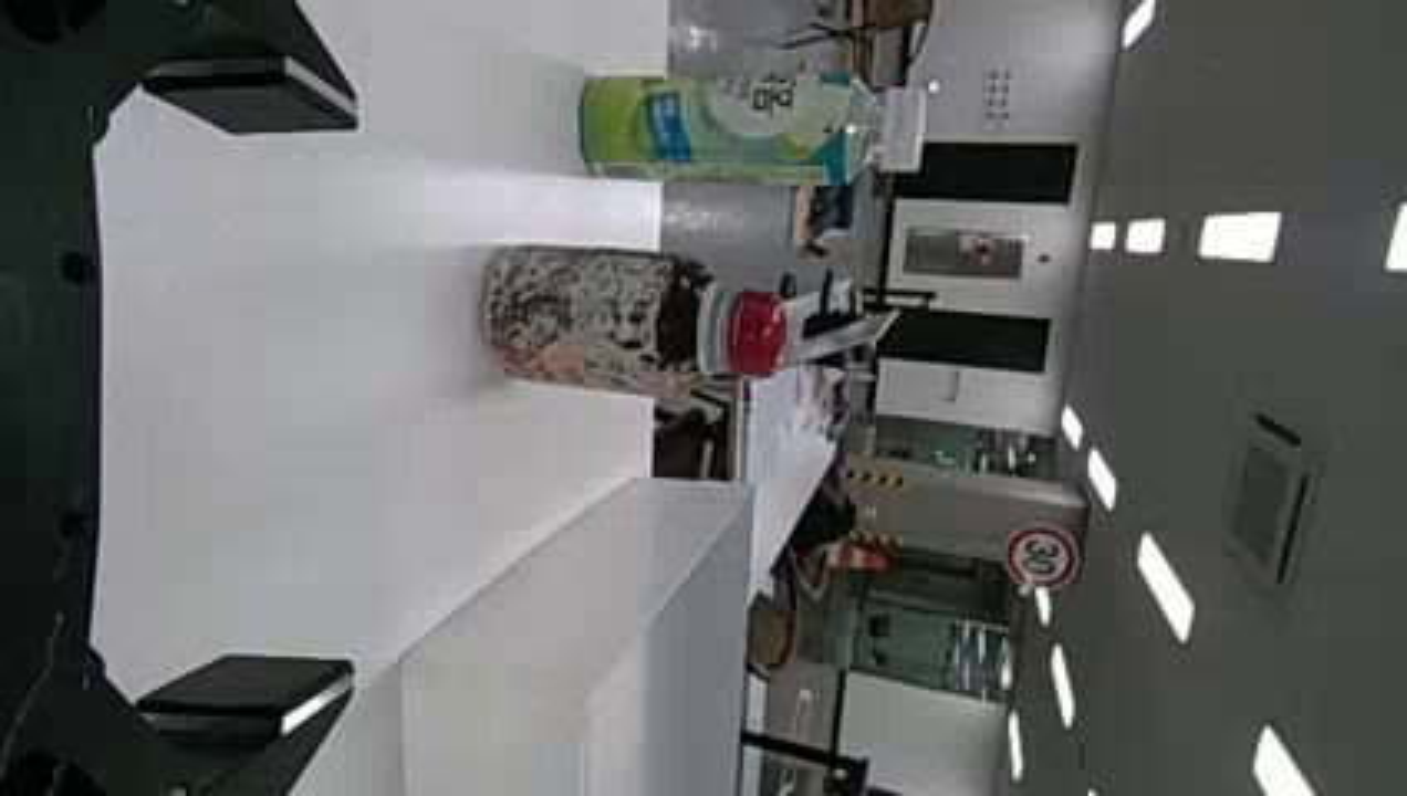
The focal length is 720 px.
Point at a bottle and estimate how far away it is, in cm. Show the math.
Position in the image: (608, 320)
Edges: (484, 310), (785, 335)
Apparent span = √((785 − 484)² + (335 − 310)²) = 302 px
Real span ≈ 13.2 cm
Distance = focal length × real span / apparent span = 720 × 13.2 / 302 = 31.5 cm
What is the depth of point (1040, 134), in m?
9.815
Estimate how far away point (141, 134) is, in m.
0.181
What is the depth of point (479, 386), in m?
0.336
